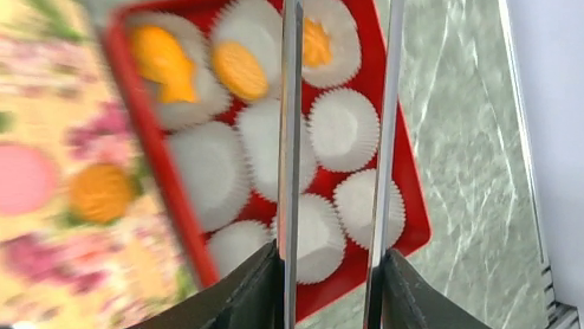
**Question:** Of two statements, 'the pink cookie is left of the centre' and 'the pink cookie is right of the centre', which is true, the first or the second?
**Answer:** the first

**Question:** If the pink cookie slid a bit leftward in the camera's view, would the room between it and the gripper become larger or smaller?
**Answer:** larger

